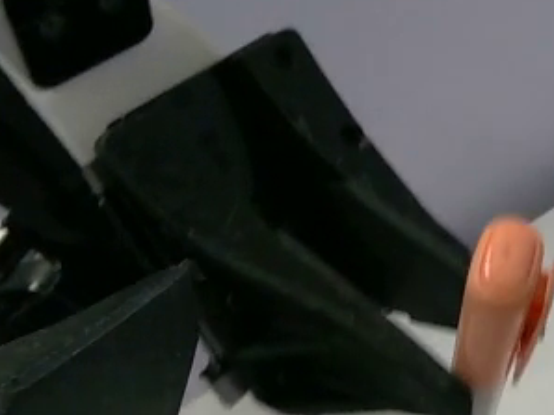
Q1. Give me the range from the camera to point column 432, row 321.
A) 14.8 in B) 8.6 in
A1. B

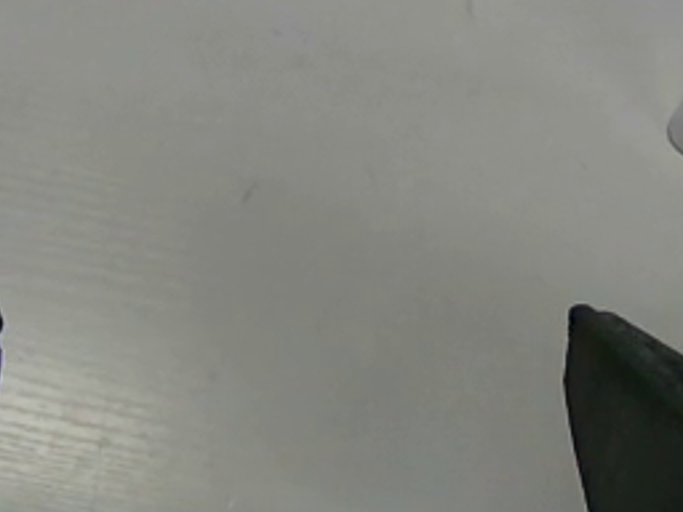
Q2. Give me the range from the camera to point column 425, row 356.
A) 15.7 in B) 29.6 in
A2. A

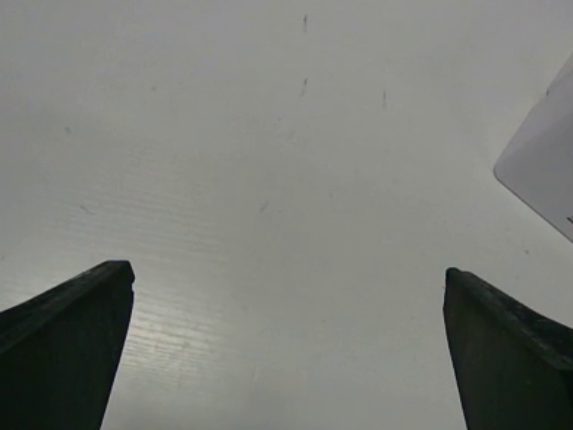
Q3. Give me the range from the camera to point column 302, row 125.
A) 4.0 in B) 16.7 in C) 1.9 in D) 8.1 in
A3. B

